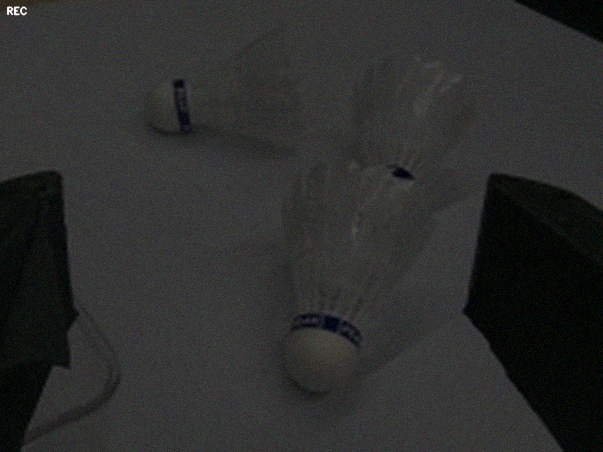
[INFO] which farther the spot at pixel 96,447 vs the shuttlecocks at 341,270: The shuttlecocks at 341,270
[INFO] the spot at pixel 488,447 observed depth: 24cm
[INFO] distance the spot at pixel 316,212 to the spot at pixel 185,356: 7cm
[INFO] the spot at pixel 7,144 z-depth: 32cm
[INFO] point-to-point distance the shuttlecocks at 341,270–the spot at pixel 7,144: 18cm
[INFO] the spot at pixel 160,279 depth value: 27cm
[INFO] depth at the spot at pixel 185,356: 24cm
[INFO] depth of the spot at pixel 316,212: 25cm
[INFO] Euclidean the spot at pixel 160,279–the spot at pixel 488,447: 14cm
